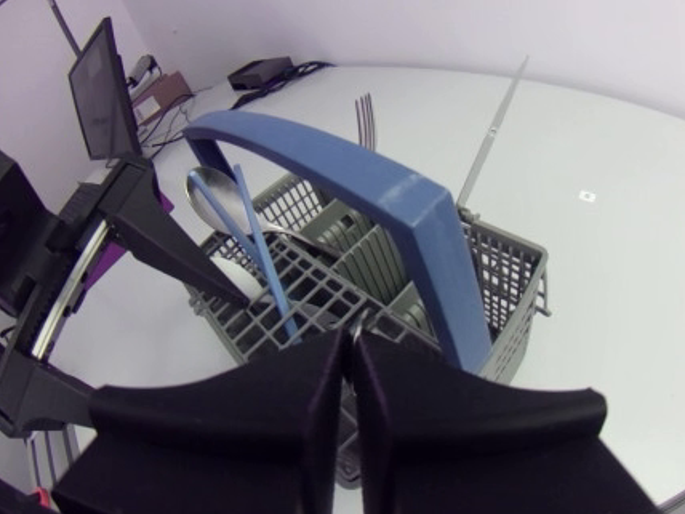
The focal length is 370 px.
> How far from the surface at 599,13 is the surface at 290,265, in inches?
About 22.3 inches
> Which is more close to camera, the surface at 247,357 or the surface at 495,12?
The surface at 247,357
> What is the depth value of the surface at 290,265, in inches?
About 9.0 inches
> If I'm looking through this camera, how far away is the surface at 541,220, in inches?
About 12.8 inches
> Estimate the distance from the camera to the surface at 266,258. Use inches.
About 7.7 inches
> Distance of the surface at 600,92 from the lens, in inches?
About 17.5 inches
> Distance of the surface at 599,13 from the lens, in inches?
About 13.7 inches
